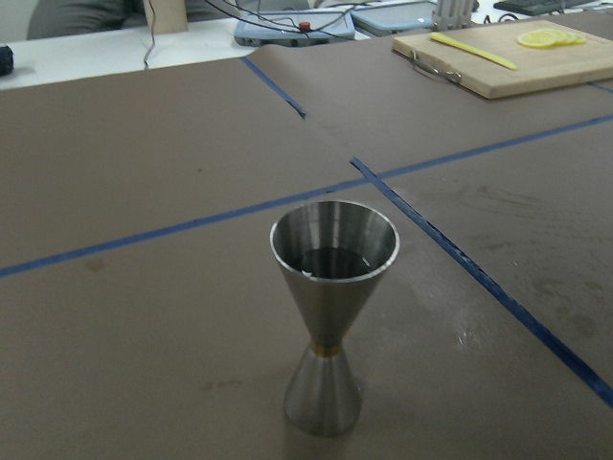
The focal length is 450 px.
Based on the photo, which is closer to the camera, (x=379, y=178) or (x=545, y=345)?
(x=545, y=345)

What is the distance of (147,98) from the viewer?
0.563 metres

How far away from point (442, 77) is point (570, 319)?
1.394 ft

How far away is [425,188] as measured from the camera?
402 mm

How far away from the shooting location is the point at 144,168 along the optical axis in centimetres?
43.0

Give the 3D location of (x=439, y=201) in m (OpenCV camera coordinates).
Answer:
(0.114, -0.027, 0.385)

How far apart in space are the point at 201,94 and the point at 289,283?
0.465 meters

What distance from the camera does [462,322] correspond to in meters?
0.282

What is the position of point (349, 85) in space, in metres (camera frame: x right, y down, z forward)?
(0.056, -0.196, 0.595)

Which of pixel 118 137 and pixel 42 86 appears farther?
pixel 42 86

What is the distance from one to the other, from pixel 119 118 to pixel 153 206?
0.195 meters

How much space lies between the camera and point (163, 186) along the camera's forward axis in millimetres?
404

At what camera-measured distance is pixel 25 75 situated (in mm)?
928

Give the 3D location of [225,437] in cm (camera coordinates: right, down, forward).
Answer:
(-4.1, 10.4, 22.5)

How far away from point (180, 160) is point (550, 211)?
34.1cm

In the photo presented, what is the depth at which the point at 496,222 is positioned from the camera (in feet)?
1.187

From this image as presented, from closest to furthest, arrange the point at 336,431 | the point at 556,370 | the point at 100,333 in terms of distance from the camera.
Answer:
the point at 336,431 < the point at 556,370 < the point at 100,333

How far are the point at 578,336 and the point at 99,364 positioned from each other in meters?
0.287

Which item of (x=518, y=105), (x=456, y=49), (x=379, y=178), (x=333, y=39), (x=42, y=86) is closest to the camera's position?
(x=379, y=178)

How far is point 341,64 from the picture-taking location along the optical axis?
2.165 ft

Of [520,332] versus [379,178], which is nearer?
[520,332]

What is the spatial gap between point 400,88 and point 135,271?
16.66 inches

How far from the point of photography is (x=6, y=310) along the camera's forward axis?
0.953ft
